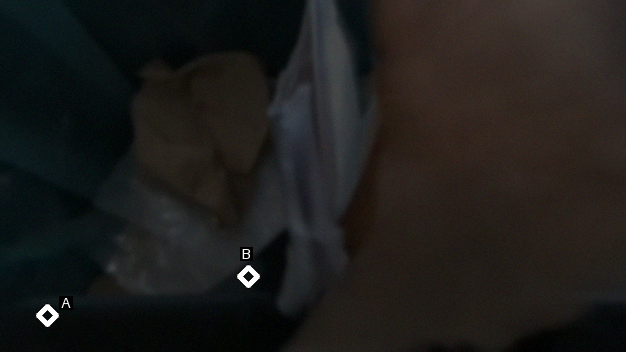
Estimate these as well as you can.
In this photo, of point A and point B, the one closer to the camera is point A.
